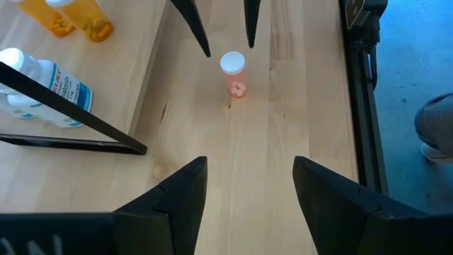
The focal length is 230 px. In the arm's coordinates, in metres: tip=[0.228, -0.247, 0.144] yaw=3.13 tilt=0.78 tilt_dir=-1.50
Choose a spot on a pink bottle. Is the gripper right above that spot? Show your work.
Pink bottle: at (233, 73)
Spot straight below the gripper: (250, 205)
Error right in the picture ~ -0.012 m
Error up in the picture ~ 0.128 m
Picture right, in the arm's axes = (cos(yaw), sin(yaw)) = (cos(3.13), sin(3.13)) = (-1.000, 0.012)
Picture up, in the arm's axes = (-sin(yaw), cos(yaw)) = (-0.012, -1.000)
Move = error right * picture right + error up * picture up = -0.012 * (-1.000, 0.012) + 0.128 * (-0.012, -1.000) = (0.010, -0.128) m
Goal = tip + move = (0.228, -0.247) + (0.010, -0.128) = (0.238, -0.375) m
Length of the move = sqrt(0.010**2 + (-0.128)**2) = 0.128 m
Lined up (within 0.02 m)? 0.128 >= 0.02, so no
